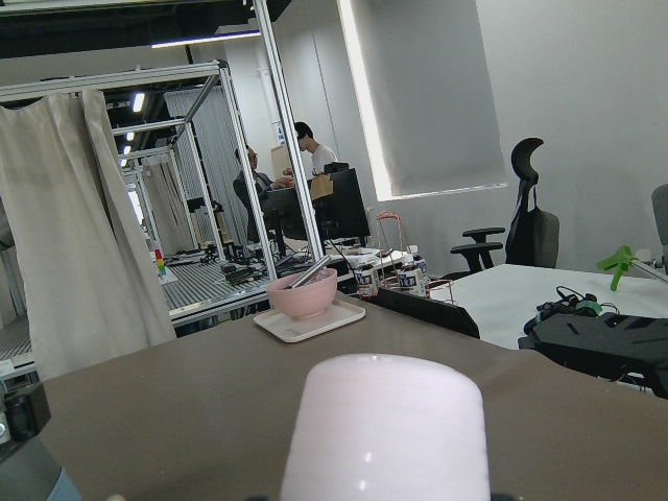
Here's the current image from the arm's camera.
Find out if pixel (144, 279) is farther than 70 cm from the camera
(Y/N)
Y.
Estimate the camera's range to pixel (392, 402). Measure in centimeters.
Roughly 16.6 cm.
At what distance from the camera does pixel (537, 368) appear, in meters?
Roughly 0.720 m.
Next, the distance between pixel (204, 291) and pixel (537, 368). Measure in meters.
Roughly 1.736 m.
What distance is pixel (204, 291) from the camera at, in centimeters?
Roughly 220.4 cm.
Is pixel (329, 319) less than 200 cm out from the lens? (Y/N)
Y.
